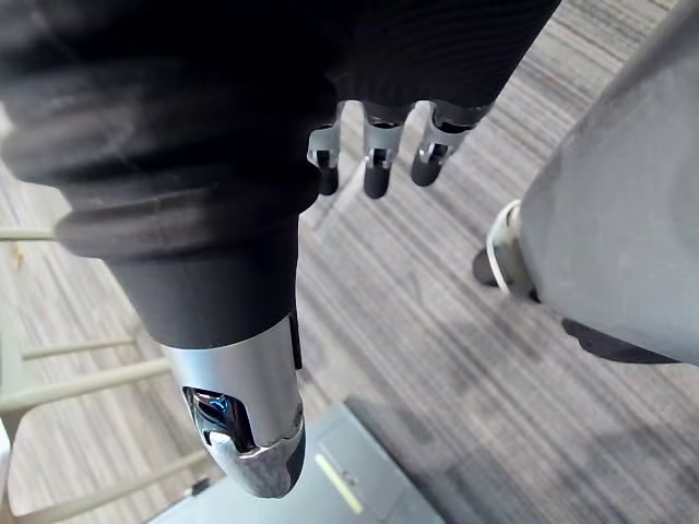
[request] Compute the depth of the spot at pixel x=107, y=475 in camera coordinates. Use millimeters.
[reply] ~1061 millimeters.
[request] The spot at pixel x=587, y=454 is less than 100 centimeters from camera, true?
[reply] Yep.
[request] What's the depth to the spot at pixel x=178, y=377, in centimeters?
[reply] ~6.6 centimeters.
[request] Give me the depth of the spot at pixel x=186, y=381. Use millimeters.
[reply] ~65 millimeters.
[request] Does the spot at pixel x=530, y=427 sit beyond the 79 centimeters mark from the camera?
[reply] Nope.
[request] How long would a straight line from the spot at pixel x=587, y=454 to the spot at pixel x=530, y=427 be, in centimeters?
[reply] ~6.9 centimeters.
